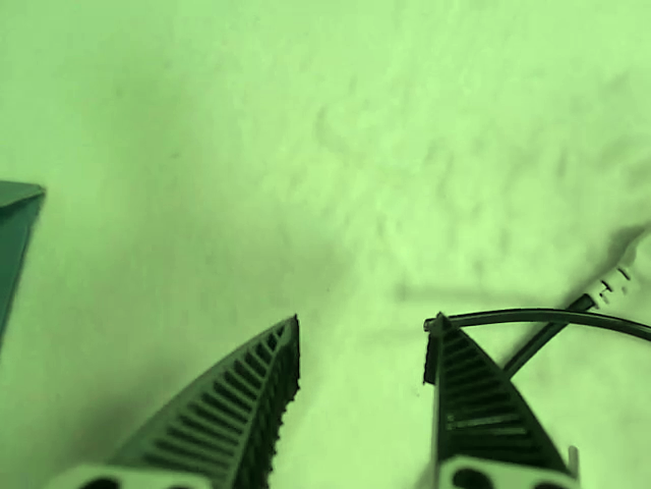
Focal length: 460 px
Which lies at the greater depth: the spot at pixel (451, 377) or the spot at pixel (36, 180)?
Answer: The spot at pixel (36, 180)
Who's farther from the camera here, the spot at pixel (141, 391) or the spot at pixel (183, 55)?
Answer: The spot at pixel (183, 55)
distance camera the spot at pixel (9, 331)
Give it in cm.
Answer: 18.1 cm
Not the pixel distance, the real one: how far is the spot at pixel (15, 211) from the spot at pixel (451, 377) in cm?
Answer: 18.2 cm
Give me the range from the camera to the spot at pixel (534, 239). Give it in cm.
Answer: 17.3 cm
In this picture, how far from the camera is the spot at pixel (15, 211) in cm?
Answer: 18.8 cm
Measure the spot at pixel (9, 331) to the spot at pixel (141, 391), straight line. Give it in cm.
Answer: 6.0 cm
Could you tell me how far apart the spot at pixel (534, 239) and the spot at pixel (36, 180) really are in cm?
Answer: 20.3 cm
